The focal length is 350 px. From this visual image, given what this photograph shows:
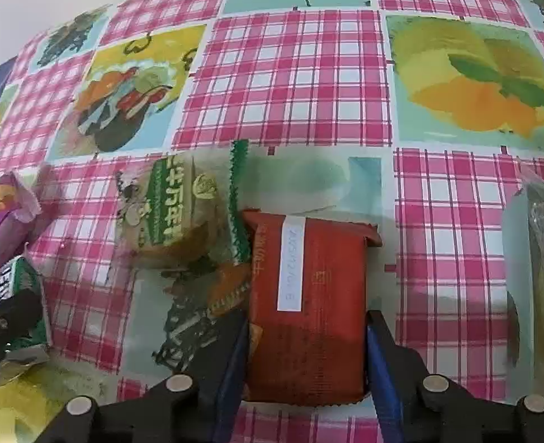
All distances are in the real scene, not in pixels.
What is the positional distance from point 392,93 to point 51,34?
38.6 cm

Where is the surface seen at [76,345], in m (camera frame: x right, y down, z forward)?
(-0.105, 0.064, 0.152)

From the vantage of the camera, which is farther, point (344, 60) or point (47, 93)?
point (47, 93)

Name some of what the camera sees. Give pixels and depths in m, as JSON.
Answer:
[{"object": "red-brown packet", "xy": [313, 309], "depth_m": 0.111}]

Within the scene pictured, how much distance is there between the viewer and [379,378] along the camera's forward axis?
87mm

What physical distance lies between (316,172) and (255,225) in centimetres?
5.1

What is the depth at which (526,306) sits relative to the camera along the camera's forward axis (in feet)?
0.303

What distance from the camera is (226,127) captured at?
187mm

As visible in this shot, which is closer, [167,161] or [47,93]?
[167,161]

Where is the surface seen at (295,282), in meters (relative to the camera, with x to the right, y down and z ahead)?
(0.008, 0.021, 0.115)

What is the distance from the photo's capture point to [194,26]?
0.233 metres

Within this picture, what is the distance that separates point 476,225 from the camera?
13.5cm

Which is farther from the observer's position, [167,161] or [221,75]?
[221,75]

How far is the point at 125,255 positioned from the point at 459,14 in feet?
0.887

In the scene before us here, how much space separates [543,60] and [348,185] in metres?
0.175

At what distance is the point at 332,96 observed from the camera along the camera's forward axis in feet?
0.587

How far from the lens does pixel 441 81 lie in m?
0.168

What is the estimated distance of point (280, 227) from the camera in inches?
4.92
